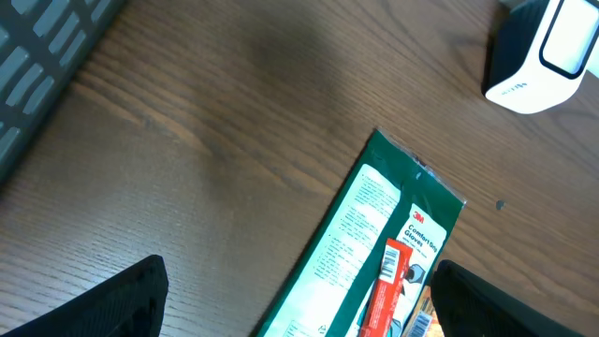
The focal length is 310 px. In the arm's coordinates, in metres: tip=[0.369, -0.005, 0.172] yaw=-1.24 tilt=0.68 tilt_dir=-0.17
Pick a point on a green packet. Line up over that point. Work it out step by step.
Green packet: at (396, 202)
Going straight down, the gripper lands at: (224, 231)
Error right in the picture ≈ 0.169 m
Error up in the picture ≈ 0.028 m
Picture right, in the arm's axes = (cos(yaw), sin(yaw)) = (cos(-1.24), sin(-1.24)) = (0.325, -0.946)
Picture up, in the arm's axes = (-sin(yaw), cos(yaw)) = (0.946, 0.325)
Move = error right · picture right + error up · picture up = 0.169 · (0.325, -0.946) + 0.028 · (0.946, 0.325) = (0.081, -0.151) m
New position = tip + move = (0.369, -0.005) + (0.081, -0.151) = (0.450, -0.156) m
Length of the move = √(0.081² + (-0.151)²) = 0.171 m
Already lined up (within 0.02 m)? 0.171 ≥ 0.02, so no
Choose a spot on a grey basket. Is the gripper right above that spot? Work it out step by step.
Grey basket: at (51, 28)
Going straight down, the gripper lands at: (224, 231)
Error right in the picture ≈ -0.106 m
Error up in the picture ≈ 0.113 m
Picture right, in the arm's axes = (cos(yaw), sin(yaw)) = (cos(-1.24), sin(-1.24)) = (0.325, -0.946)
Picture up, in the arm's axes = (-sin(yaw), cos(yaw)) = (0.946, 0.325)
Move = error right · picture right + error up · picture up = -0.106 · (0.325, -0.946) + 0.113 · (0.946, 0.325) = (0.072, 0.137) m
New position = tip + move = (0.369, -0.005) + (0.072, 0.137) = (0.441, 0.132) m
Length of the move = √(0.072² + 0.137²) = 0.155 m
Lined up (within 0.02 m)? 0.155 ≥ 0.02, so no
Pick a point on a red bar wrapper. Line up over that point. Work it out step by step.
Red bar wrapper: at (398, 252)
Going straight down, the gripper lands at: (224, 231)
Error right in the picture ≈ 0.167 m
Error up in the picture ≈ -0.021 m
Picture right, in the arm's axes = (cos(yaw), sin(yaw)) = (cos(-1.24), sin(-1.24)) = (0.325, -0.946)
Picture up, in the arm's axes = (-sin(yaw), cos(yaw)) = (0.946, 0.325)
Move = error right · picture right + error up · picture up = 0.167 · (0.325, -0.946) + (-0.021) · (0.946, 0.325) = (0.034, -0.165) m
New position = tip + move = (0.369, -0.005) + (0.034, -0.165) = (0.403, -0.170) m
Length of the move = √(0.034² + (-0.165)²) = 0.168 m
Already lined up (within 0.02 m)? 0.168 ≥ 0.02, so no
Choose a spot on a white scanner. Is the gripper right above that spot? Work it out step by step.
White scanner: at (547, 33)
Going straight down, the gripper lands at: (224, 231)
Error right in the picture ≈ 0.329 m
Error up in the picture ≈ 0.216 m
Picture right, in the arm's axes = (cos(yaw), sin(yaw)) = (cos(-1.24), sin(-1.24)) = (0.325, -0.946)
Picture up, in the arm's axes = (-sin(yaw), cos(yaw)) = (0.946, 0.325)
Move = error right · picture right + error up · picture up = 0.329 · (0.325, -0.946) + 0.216 · (0.946, 0.325) = (0.311, -0.241) m
New position = tip + move = (0.369, -0.005) + (0.311, -0.241) = (0.680, -0.246) m
Length of the move = √(0.311² + (-0.241)²) = 0.393 m
Lined up (within 0.02 m)? 0.393 ≥ 0.02, so no
